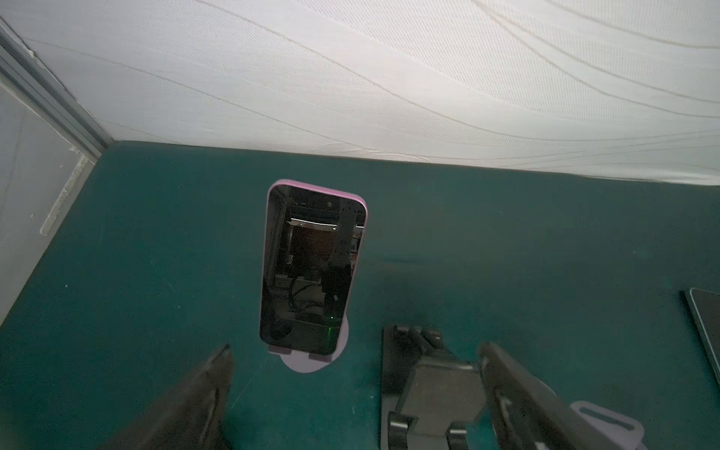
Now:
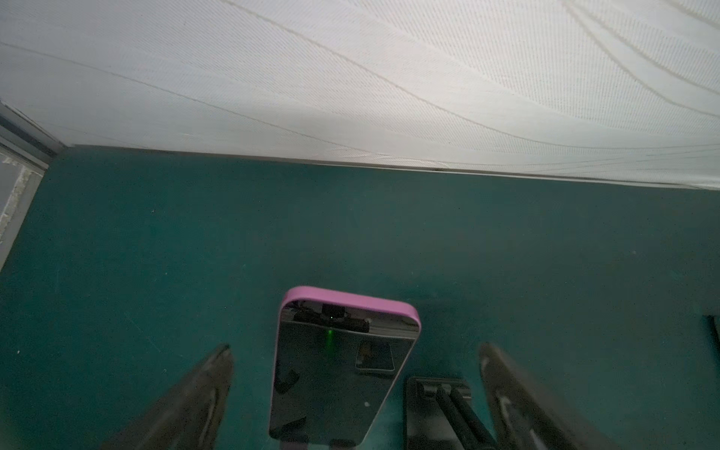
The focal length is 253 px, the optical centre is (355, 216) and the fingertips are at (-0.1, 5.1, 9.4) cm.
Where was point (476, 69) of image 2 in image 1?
[433, 67]
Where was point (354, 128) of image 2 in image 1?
[344, 123]
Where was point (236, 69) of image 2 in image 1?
[249, 71]
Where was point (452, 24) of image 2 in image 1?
[407, 31]
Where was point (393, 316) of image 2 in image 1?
[346, 201]
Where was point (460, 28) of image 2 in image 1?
[414, 34]
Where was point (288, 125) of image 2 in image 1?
[291, 120]
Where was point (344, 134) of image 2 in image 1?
[336, 128]
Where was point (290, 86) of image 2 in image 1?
[291, 85]
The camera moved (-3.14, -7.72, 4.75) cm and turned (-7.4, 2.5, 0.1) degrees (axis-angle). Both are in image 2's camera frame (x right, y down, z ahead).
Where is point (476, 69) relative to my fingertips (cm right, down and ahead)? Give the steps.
In image 1: (433, 67)
Lens distortion: small
Corrected for the turn = (433, 67) rotated by (7.4, -2.5, -0.1) degrees = (427, 21)
Shift in x = 427 - 476 = -49 px
Pixels from centre = 427 - 355 = 72 px
Depth = (focal length * move right - pixels from centre * move ahead) / shift = (253 * (-3.14) - 72 * 4.75) / (-49) = (-794.42 - 342) / (-49) = -1136.42 / (-49) = 23.2 cm
Right of the camera: about 11.2 cm
Down from the camera: about -12.6 cm
Offset = (right, down, depth) - fingertips = (11.2, -12.6, 23.2) - (-0.1, 5.1, 9.4) = (11.3, -17.7, 13.8) cm
Between the fingers? no
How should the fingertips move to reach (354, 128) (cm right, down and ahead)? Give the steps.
In image 1: (344, 123)
Lens distortion: small
Corrected for the turn = (344, 123) rotated by (7.4, -2.5, -0.1) degrees = (332, 84)
Shift in y = 84 - 128 = -44 px
Pixels from centre = 84 - 216 = -132 px
Depth = (focal length * move down - pixels from centre * move ahead) / shift = (253 * (-7.72) - (-132) * 4.75) / (-44) = (-1953.16 - (-627)) / (-44) = -1326.16 / (-44) = 30.1 cm
Right of the camera: about -0.1 cm
Down from the camera: about -9.7 cm
Offset = (right, down, depth) - fingertips = (-0.1, -9.7, 30.1) - (-0.1, 5.1, 9.4) = (0.0, -14.8, 20.7) cm
Between the fingers? no
